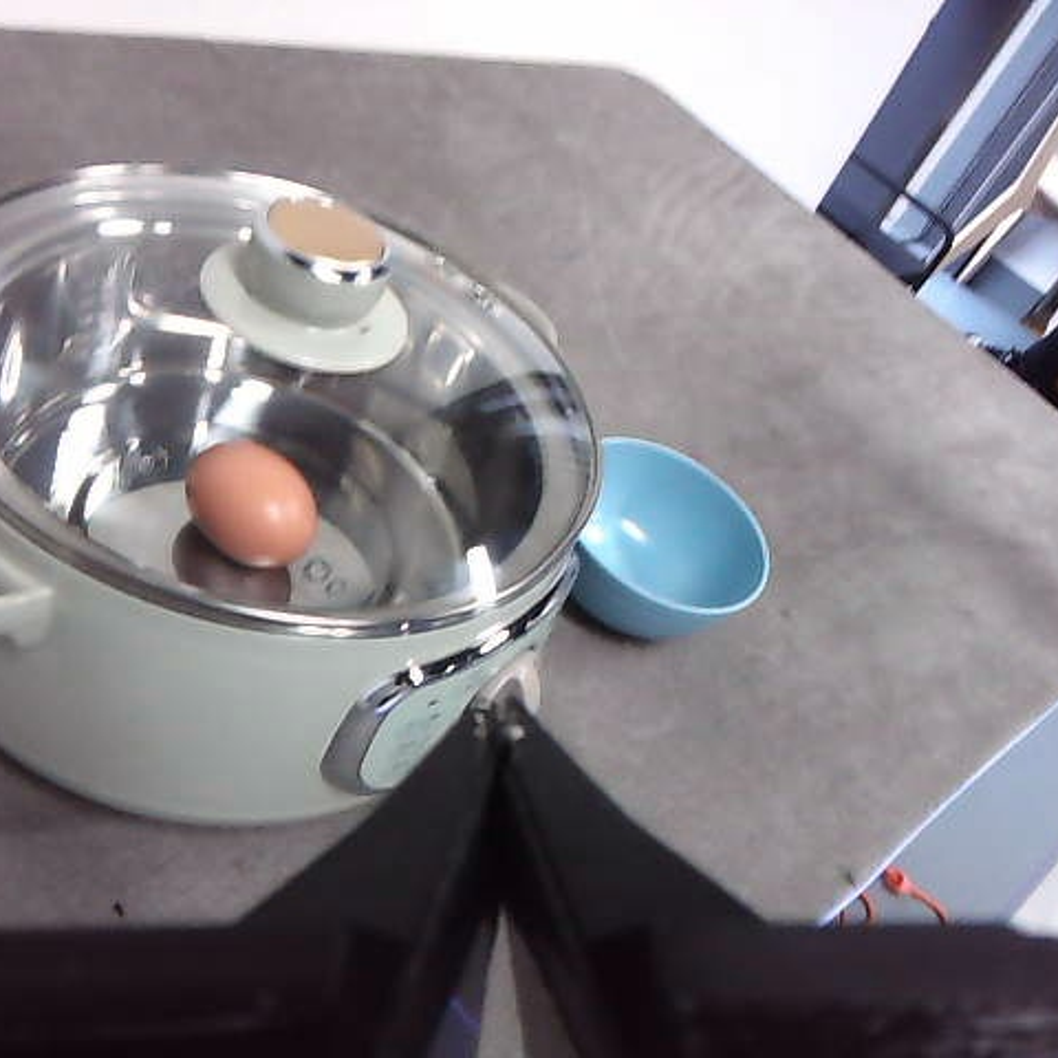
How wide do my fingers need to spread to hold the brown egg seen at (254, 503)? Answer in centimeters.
5.5
